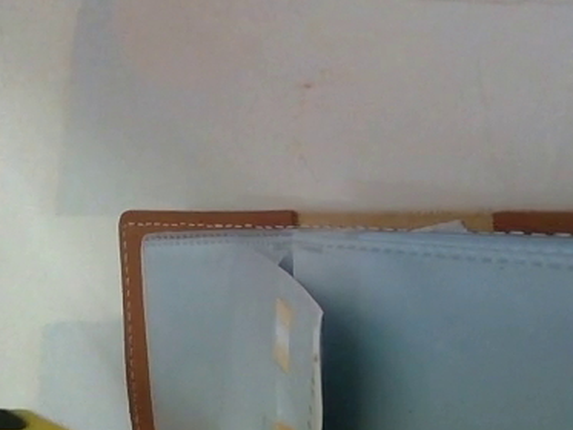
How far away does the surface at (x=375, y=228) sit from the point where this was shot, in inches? It's 4 inches away.
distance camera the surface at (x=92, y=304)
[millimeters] Estimated at 199 millimeters.
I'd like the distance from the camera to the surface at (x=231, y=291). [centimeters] About 13 centimeters from the camera.
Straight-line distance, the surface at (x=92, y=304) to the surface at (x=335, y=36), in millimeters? approx 131 millimeters
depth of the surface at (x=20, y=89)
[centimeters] About 27 centimeters from the camera.
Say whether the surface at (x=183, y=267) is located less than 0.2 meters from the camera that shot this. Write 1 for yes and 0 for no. 1
